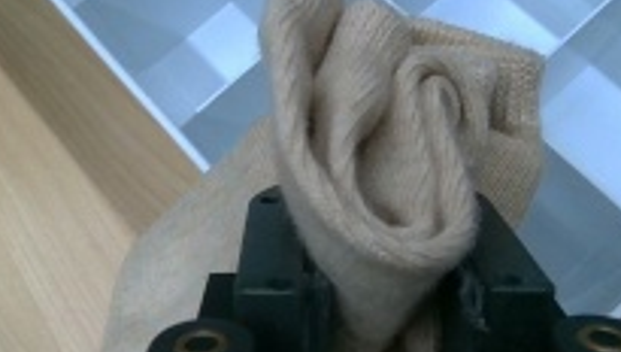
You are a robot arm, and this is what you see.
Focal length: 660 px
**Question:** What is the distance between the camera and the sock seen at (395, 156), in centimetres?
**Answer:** 8.2

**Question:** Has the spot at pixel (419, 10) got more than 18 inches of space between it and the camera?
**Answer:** no

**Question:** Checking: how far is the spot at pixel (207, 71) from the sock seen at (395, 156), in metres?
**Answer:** 0.203

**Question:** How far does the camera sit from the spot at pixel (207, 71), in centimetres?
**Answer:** 27.4

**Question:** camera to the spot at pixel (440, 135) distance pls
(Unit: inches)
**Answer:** 3.2

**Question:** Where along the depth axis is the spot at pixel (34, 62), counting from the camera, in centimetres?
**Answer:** 29.0

